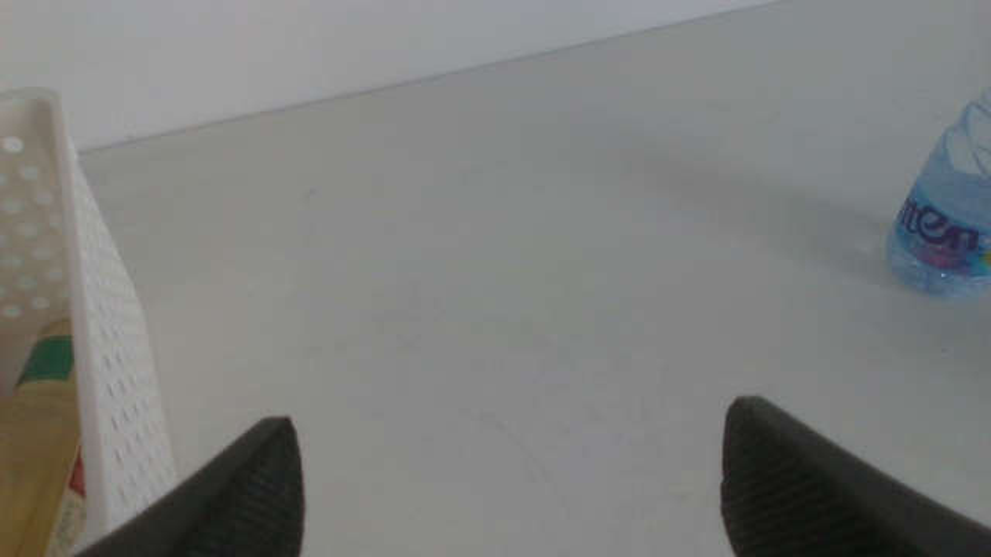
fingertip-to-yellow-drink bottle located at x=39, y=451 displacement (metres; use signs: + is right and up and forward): -0.196, -0.106, 0.151
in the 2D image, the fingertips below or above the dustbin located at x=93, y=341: below
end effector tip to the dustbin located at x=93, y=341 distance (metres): 0.183
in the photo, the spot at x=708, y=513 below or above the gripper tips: below
